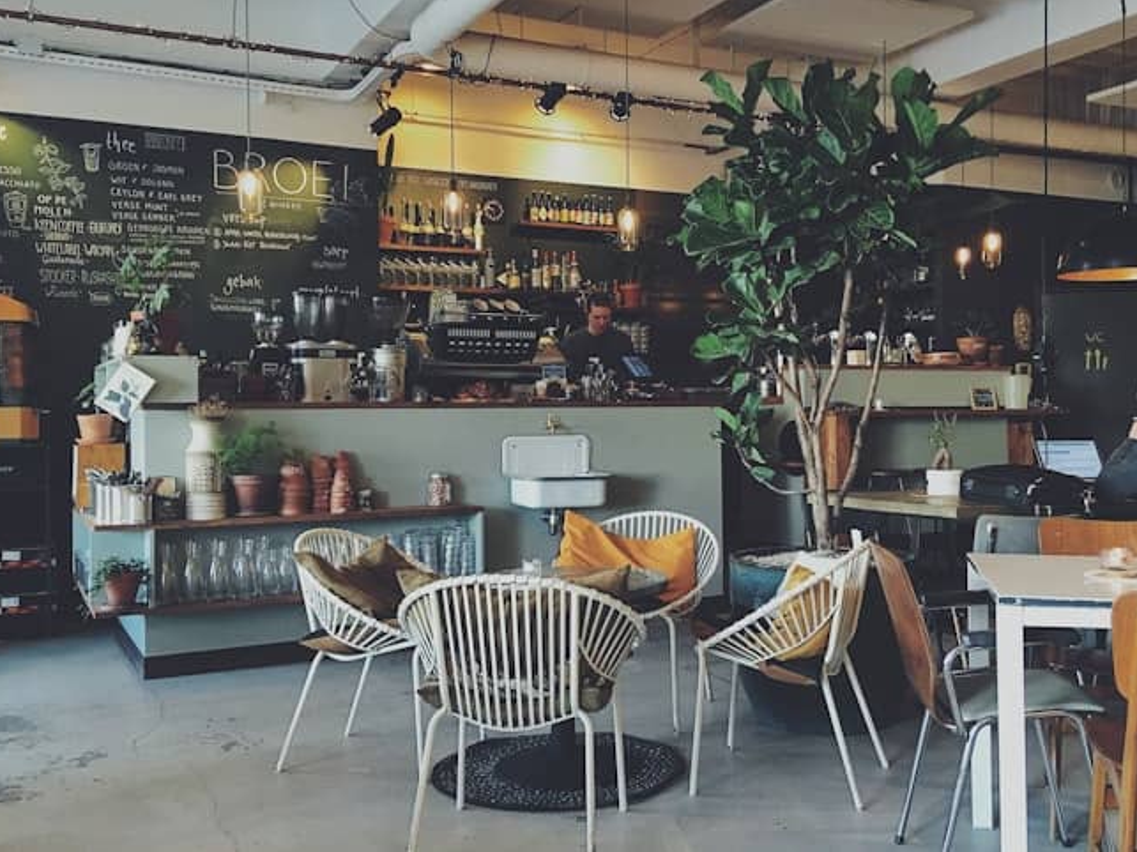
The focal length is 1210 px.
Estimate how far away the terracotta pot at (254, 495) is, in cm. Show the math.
Edge pixels: (232, 495), (273, 495)
True size ≈ 19.5 cm
Apparent size = 273 - 232 = 41 px
Distance from the camera = focal length × true size / apparent size = 1210 × 19.5 / 41 = 575.5 cm
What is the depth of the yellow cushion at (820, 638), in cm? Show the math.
Edge pixels: (800, 556), (808, 658)
True size ≈ 33.9 cm
Apparent size = √((808 - 800)² + (658 - 556)²) = 102 px
Distance from the camera = focal length × true size / apparent size = 1210 × 33.9 / 102 = 402.1 cm
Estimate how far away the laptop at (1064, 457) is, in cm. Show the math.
Edge pixels: (1037, 460), (1102, 460)
True size ≈ 35.9 cm
Apparent size = 1102 - 1037 = 65 px
Distance from the camera = focal length × true size / apparent size = 1210 × 35.9 / 65 = 668.3 cm
